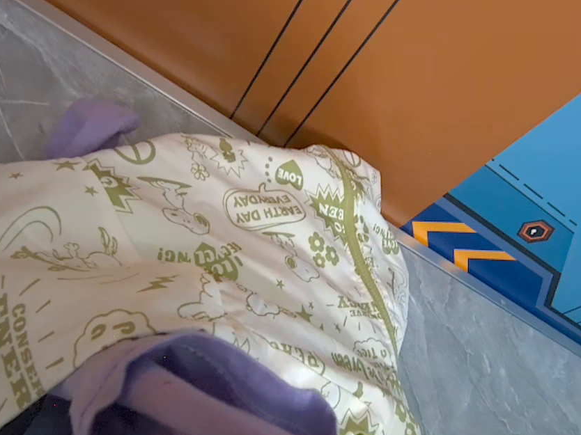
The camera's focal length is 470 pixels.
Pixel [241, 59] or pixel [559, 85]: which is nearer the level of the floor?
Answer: pixel [241, 59]
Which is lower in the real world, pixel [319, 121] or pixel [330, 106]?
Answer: pixel [319, 121]
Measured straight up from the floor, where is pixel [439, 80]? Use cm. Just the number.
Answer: 18.8
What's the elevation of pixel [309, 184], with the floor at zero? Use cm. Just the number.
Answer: 11.0
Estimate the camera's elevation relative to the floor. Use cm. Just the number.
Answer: 42.0
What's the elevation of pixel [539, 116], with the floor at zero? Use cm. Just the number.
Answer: 22.6
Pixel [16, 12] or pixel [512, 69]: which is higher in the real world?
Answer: pixel [512, 69]
